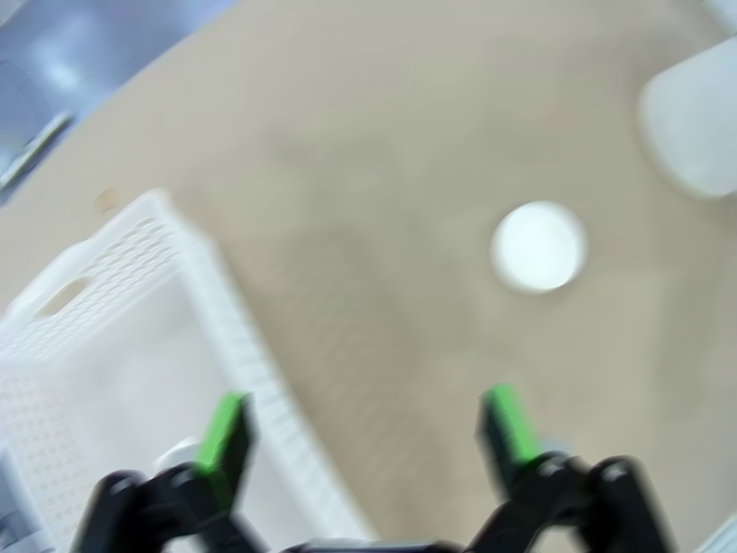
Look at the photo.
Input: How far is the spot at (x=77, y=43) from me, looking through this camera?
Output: 1336 millimetres.
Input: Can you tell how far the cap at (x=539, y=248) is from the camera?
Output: 243 millimetres.
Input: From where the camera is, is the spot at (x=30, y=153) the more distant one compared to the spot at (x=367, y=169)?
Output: Yes.
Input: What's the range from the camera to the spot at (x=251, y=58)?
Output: 290 millimetres.
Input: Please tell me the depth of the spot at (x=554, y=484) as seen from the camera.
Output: 84 millimetres.
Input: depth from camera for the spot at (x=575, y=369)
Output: 237 millimetres.
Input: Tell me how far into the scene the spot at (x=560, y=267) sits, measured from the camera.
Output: 239 millimetres.
